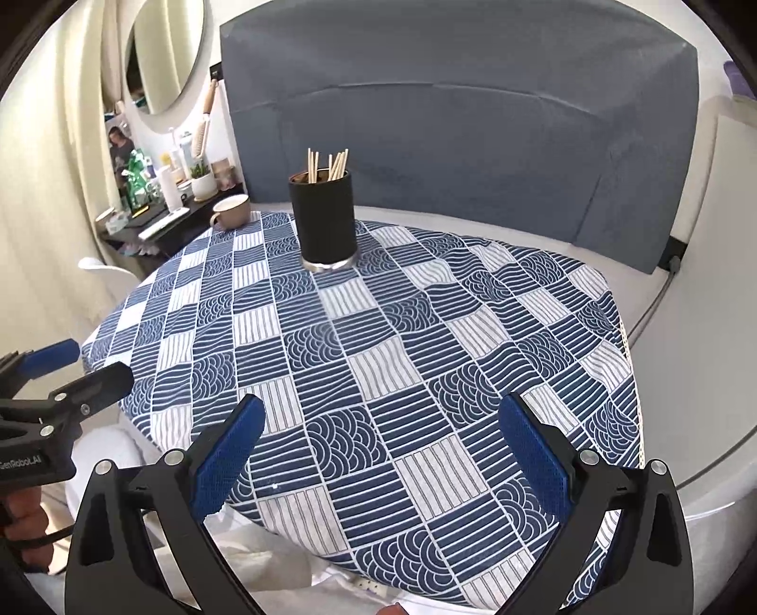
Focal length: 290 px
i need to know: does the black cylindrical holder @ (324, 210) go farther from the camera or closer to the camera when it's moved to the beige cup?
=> Farther.
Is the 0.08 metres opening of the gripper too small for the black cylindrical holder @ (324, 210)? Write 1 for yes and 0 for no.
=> 1
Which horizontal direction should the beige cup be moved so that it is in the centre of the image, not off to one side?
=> Right.
